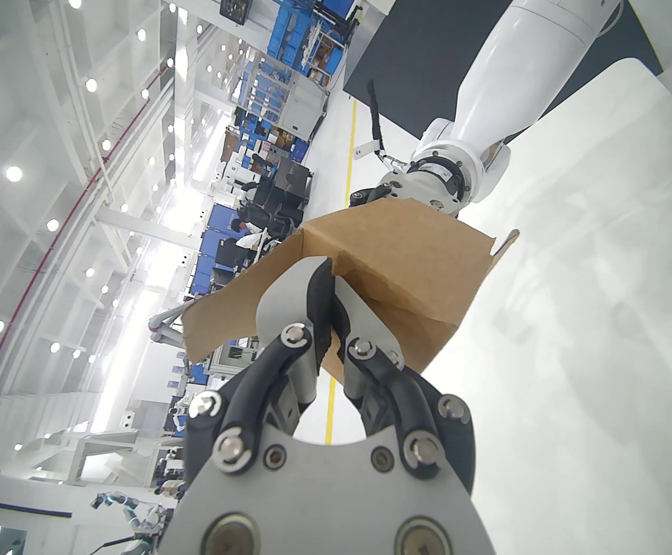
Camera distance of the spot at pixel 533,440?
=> 0.34 m.
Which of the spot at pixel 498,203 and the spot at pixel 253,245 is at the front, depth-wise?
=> The spot at pixel 498,203.
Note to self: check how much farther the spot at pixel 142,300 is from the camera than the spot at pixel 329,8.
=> 2.48 m.
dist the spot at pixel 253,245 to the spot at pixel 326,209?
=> 1.09 m.
